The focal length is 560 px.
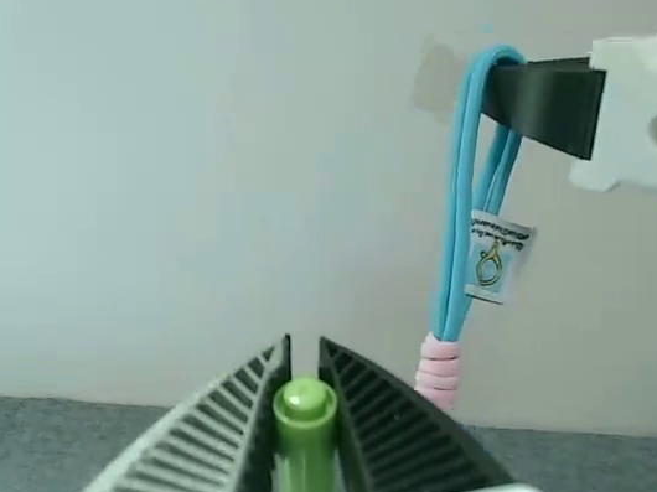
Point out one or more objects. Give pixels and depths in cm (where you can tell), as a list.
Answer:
- pen (305, 415): 10.7 cm
- cord (470, 201)

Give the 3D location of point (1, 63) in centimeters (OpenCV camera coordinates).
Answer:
(-24.5, -13.7, 43.4)

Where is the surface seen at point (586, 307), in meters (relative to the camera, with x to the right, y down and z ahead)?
(0.295, 0.071, 0.628)

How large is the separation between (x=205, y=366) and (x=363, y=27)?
344 millimetres

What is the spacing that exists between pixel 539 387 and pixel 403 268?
243mm

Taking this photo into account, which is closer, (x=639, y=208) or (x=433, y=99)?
(x=433, y=99)

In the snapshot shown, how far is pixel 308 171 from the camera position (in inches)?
20.09

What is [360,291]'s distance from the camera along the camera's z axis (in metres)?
0.560

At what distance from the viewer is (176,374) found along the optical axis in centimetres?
54.2

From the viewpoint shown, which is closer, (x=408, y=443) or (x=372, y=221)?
(x=408, y=443)

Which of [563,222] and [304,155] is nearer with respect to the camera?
[304,155]

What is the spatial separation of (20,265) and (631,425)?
0.717m

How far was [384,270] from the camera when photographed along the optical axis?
559 mm

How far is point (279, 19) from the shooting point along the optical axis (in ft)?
1.530

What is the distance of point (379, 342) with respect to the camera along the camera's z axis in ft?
1.914

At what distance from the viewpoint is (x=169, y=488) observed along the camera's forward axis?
3.26 inches

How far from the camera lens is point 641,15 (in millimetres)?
534

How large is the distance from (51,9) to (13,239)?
7.24 inches
